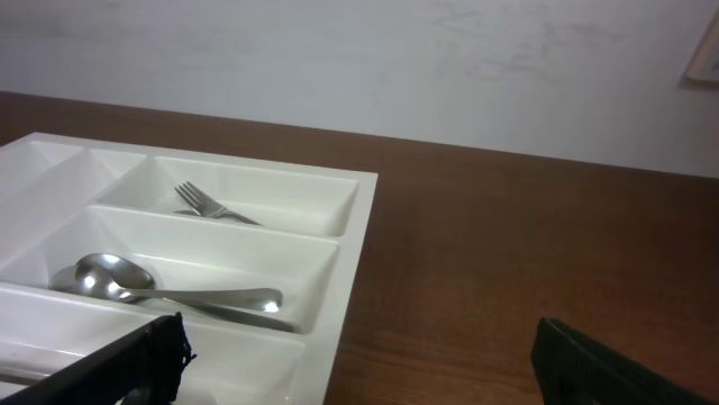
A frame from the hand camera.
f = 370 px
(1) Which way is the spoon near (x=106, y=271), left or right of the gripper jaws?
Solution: left
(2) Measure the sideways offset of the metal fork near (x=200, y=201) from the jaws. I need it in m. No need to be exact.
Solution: 0.19 to the left
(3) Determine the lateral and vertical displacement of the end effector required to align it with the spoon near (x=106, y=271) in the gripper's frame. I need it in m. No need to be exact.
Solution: 0.21 to the left, then 0.11 down
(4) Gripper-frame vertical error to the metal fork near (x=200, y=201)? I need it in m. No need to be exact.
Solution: 0.11 down
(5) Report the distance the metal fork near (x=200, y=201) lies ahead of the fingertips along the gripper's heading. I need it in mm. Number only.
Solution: 317
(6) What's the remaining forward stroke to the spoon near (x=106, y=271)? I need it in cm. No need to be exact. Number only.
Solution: 18
